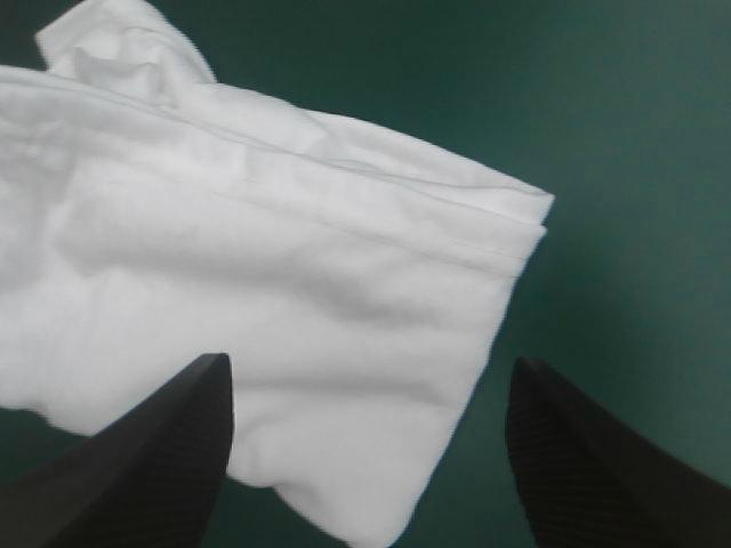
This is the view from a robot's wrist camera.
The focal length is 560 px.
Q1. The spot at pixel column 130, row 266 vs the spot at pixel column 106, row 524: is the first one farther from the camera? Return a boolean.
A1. true

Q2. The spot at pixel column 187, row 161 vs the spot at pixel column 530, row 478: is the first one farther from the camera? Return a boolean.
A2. true

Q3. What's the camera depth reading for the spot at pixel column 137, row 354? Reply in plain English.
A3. It's about 22.8 centimeters away.

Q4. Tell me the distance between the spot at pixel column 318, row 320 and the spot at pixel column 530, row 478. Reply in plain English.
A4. That's roughly 12.7 centimeters.

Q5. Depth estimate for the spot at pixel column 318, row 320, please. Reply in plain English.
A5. I'd estimate 22.3 centimeters.

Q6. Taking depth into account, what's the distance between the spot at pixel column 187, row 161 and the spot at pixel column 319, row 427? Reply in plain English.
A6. Close to 11.8 centimeters.

